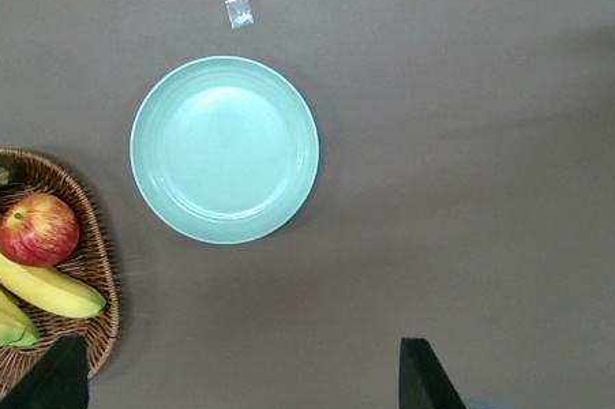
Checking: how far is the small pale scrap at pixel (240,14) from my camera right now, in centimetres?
Around 56.2 cm
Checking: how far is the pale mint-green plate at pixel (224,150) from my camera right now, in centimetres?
Around 57.0 cm
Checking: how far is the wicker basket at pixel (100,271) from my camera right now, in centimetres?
Around 56.7 cm
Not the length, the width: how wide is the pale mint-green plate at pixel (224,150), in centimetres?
Around 19.8 cm
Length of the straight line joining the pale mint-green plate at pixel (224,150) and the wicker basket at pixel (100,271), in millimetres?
Around 187 mm
